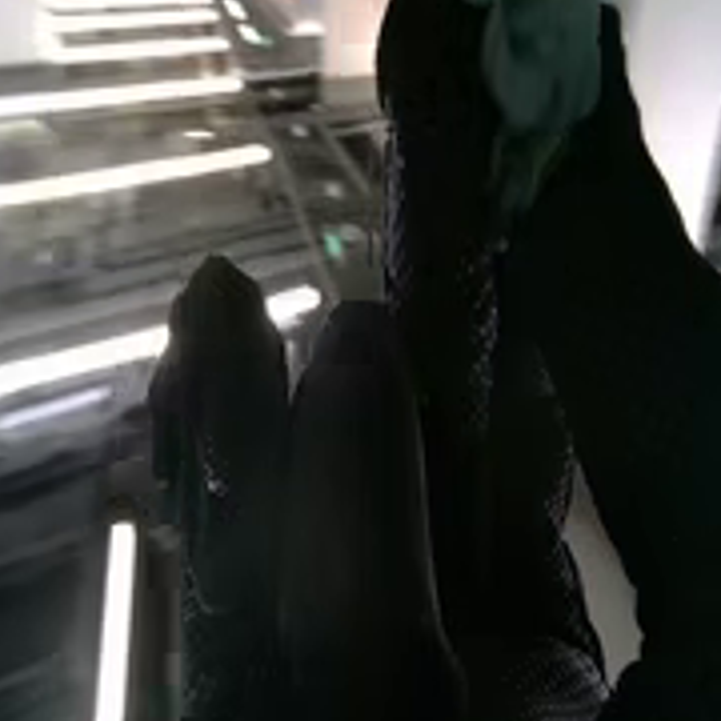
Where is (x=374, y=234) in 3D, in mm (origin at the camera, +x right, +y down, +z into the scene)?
(120, -596, 3774)

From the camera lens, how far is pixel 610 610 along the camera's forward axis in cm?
248.6

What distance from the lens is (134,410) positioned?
9.888 ft

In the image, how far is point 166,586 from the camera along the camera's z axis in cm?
252.7

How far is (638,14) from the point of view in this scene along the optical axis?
2.004m

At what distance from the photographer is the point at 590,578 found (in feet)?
8.483

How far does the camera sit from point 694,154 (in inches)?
83.43

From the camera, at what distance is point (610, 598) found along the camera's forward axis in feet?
8.197

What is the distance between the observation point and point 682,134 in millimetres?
2109

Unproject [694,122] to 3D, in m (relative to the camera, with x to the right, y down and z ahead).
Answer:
(1.608, -0.644, 2.076)

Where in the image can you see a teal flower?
(546, 14)
